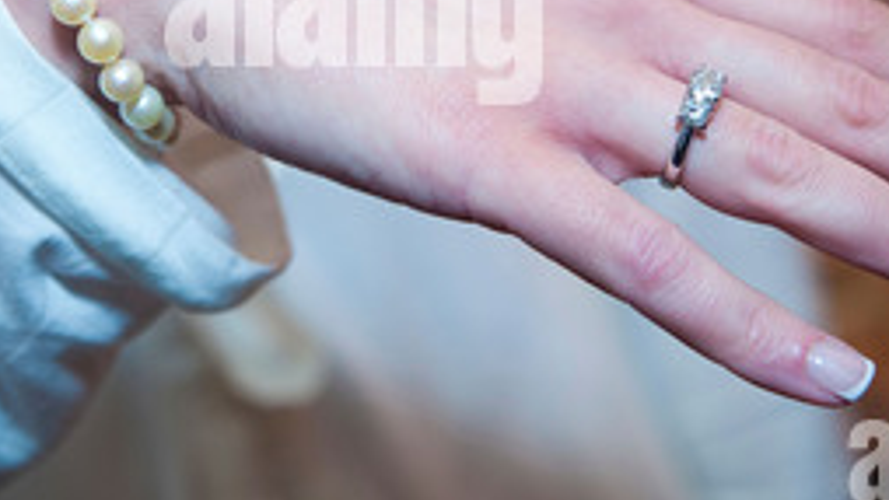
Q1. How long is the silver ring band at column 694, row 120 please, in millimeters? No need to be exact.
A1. 21 millimetres or so.

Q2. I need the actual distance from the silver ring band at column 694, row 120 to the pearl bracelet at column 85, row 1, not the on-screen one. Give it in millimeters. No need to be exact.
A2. That's roughly 103 millimetres.

